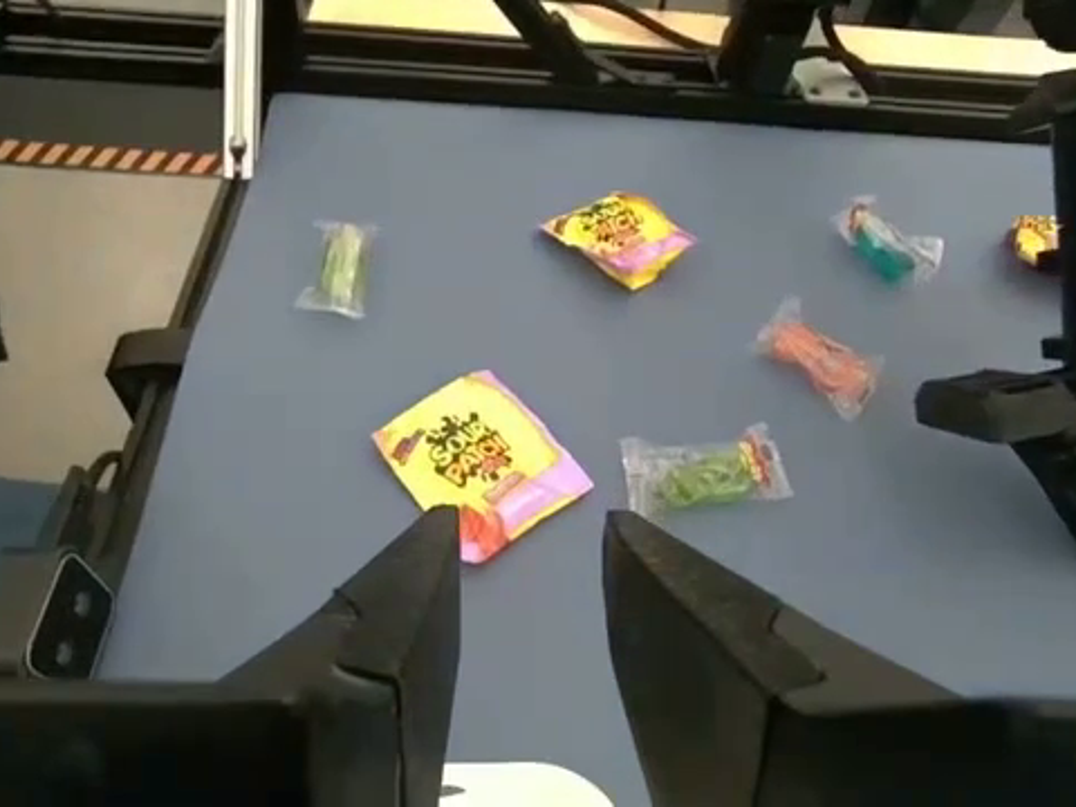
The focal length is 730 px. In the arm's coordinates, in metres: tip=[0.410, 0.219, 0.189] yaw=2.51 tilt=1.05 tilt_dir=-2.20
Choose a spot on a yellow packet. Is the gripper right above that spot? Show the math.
Yellow packet: pixel (483, 458)
Going straight down, the gripper lands at: (505, 803)
Error right in the image ≈ -0.007 m
Error up in the image ≈ 0.141 m
Image right, in the arm's axes = (cos(yaw), sin(yaw)) = (cos(2.51), sin(2.51)) = (-0.807, 0.590)
Image up, in the arm's axes = (-sin(yaw), cos(yaw)) = (-0.590, -0.807)
Move = error right · image right + error up · image up = -0.007 · (-0.807, 0.590) + 0.141 · (-0.590, -0.807) = (-0.078, -0.118) m
Goal = tip + move = (0.410, 0.219) + (-0.078, -0.118) = (0.332, 0.101) m
Distance to move = √((-0.078)² + (-0.118)²) = 0.141 m
Lined up (within 0.02 m)? 0.141 ≥ 0.02, so no
